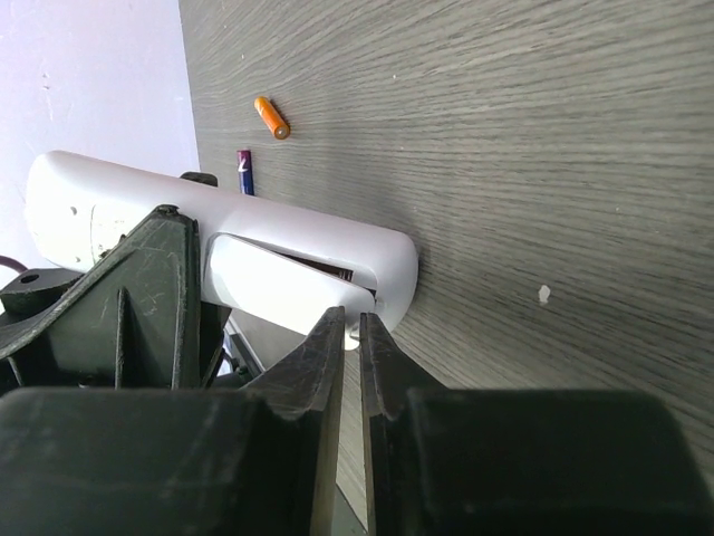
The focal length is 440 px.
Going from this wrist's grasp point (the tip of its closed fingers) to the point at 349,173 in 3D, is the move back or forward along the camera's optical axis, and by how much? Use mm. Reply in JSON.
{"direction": "forward", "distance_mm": 55}

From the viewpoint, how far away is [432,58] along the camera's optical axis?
0.458 ft

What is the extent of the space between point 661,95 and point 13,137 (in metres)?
0.689

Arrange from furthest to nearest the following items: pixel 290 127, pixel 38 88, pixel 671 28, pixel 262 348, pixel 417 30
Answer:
pixel 38 88
pixel 262 348
pixel 290 127
pixel 417 30
pixel 671 28

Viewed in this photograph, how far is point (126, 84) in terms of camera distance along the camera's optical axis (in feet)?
1.904

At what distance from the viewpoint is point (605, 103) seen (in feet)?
0.304

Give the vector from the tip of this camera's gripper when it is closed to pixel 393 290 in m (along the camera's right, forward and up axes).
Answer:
(0.015, 0.000, 0.010)

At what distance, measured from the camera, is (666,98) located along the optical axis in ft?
0.269

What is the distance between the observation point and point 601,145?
3.73 inches

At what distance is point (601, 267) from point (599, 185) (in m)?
0.018

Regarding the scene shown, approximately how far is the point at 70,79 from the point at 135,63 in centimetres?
8.2

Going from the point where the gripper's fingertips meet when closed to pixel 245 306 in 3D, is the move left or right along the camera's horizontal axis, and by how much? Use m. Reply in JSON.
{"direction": "left", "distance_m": 0.037}

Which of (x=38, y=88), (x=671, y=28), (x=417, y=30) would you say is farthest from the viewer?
(x=38, y=88)

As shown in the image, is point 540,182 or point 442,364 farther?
point 442,364

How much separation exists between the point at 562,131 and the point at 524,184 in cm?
1.7

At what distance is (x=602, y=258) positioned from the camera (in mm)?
99

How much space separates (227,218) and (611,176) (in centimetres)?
11.3

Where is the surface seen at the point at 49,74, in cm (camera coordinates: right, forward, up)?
(-38.9, 54.3, 24.3)

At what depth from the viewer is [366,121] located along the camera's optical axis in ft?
0.599

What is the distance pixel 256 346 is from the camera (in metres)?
0.466

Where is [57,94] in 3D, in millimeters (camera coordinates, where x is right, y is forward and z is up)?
(-385, 552, 221)

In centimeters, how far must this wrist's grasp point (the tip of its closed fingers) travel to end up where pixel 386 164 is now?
6.6

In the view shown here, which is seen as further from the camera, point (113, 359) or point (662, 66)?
point (113, 359)

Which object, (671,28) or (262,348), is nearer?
(671,28)

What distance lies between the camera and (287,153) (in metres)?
0.277

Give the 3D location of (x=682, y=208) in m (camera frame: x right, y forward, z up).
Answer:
(0.062, 0.083, 0.011)
